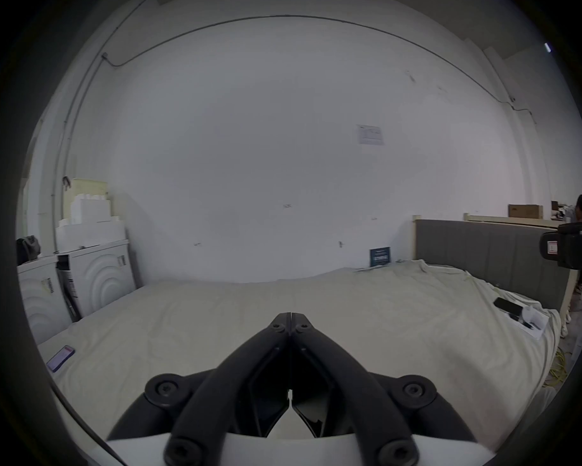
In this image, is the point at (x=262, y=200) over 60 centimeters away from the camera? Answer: yes
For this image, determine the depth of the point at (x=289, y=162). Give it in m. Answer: 1.135
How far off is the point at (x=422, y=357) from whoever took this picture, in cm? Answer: 31.7
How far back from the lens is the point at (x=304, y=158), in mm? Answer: 1139
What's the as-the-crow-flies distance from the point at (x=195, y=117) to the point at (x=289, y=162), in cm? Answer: 82.2
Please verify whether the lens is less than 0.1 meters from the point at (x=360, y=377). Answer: yes
